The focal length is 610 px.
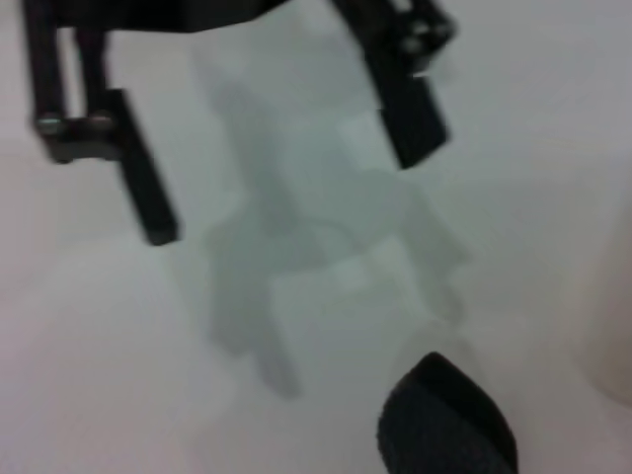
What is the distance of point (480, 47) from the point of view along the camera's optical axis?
349mm

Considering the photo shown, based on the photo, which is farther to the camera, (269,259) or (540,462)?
(269,259)

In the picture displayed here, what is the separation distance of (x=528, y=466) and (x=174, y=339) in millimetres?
141

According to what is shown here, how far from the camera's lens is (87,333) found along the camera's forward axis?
0.24m

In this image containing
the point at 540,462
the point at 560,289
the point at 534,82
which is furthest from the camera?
the point at 534,82

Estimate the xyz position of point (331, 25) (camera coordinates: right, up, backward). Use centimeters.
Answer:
(0.9, 12.1, -35.2)

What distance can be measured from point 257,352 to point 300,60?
0.560ft

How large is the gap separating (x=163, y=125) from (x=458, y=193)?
14.8 cm

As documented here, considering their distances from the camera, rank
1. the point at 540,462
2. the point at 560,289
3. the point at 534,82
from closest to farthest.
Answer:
the point at 540,462, the point at 560,289, the point at 534,82

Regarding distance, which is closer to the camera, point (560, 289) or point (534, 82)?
point (560, 289)

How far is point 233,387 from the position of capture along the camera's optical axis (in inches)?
9.23

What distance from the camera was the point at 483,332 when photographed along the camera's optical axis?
252 mm

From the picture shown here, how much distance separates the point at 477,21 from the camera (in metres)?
0.36

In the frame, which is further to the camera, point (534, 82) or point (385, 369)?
point (534, 82)

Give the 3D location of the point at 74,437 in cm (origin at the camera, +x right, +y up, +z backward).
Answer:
(-8.6, -7.2, -22.2)

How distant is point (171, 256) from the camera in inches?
10.42

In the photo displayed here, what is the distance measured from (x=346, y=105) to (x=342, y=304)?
115 mm

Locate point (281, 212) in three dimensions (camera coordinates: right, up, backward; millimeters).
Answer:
(-16, 11, -280)

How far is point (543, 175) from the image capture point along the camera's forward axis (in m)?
0.30

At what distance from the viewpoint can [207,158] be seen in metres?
0.29

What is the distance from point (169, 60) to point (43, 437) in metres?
0.20

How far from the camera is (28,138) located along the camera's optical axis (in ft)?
0.97

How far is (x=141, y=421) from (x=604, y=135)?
0.849ft
